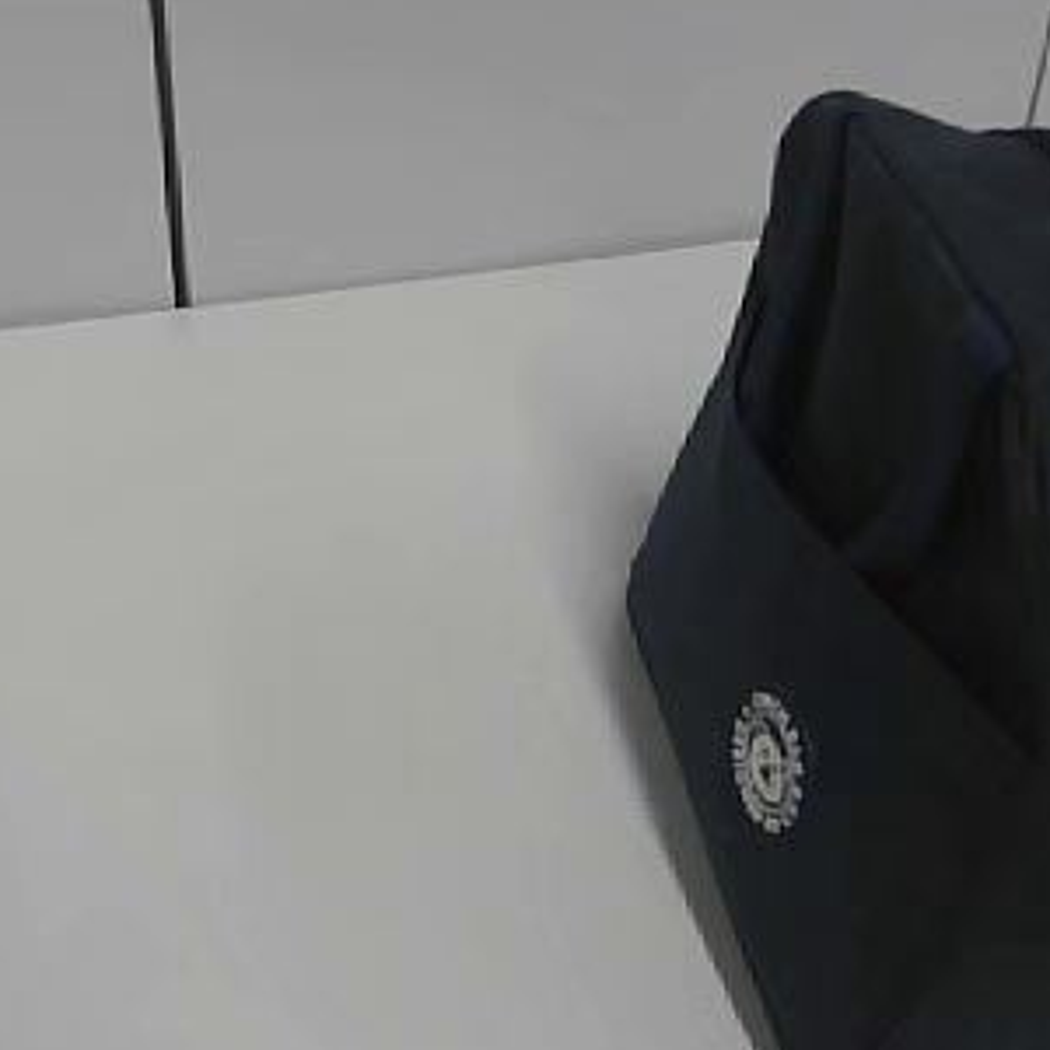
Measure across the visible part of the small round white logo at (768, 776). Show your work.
True size ~ 2.9 cm
Opposite edges: (768, 694), (768, 831)
Apparent size = 831 - 694 = 137 px
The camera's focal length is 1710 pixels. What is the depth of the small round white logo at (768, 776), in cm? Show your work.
Distance = focal length * true size / apparent size = 1710 * 2.9 / 137 = 36.2 cm
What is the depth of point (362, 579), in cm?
47.0
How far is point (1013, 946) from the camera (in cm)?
31.3
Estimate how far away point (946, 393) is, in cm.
30.6
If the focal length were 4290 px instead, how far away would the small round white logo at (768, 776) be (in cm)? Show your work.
Distance = focal length * true size / apparent size = 4290 * 2.9 / 137 = 90.8 cm
